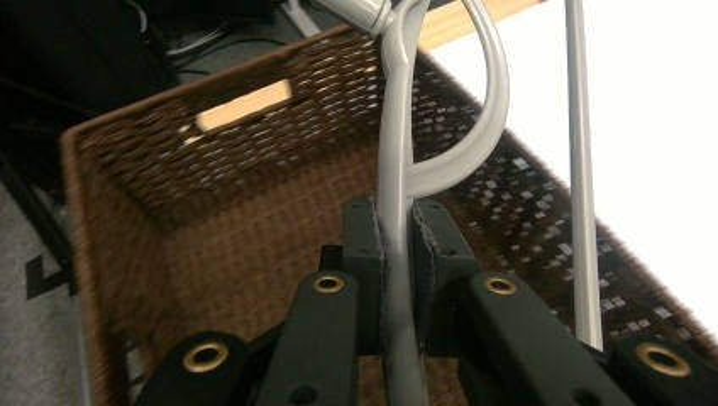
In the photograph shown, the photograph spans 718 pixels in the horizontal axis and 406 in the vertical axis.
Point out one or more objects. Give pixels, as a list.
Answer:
- hanger (395,170)

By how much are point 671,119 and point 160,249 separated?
52.8cm

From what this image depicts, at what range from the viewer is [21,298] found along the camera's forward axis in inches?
40.88

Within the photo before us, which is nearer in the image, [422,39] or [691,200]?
[691,200]

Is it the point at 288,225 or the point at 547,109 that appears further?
the point at 547,109

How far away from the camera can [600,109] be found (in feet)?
1.31

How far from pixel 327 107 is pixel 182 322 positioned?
0.771 ft

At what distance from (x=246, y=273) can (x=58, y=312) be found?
103.7cm

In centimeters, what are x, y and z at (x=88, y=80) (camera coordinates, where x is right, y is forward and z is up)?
(-85.7, 115.5, 39.0)

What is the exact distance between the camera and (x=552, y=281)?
26.0cm

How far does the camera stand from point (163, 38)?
5.243ft

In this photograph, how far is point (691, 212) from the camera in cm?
33.2

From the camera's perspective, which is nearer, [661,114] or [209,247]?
[209,247]

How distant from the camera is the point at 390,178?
0.11 m

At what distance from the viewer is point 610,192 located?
1.140ft

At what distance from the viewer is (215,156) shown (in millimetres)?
341

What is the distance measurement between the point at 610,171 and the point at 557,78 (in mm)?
135

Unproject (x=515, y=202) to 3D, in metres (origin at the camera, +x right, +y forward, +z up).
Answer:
(0.112, 0.262, 0.001)
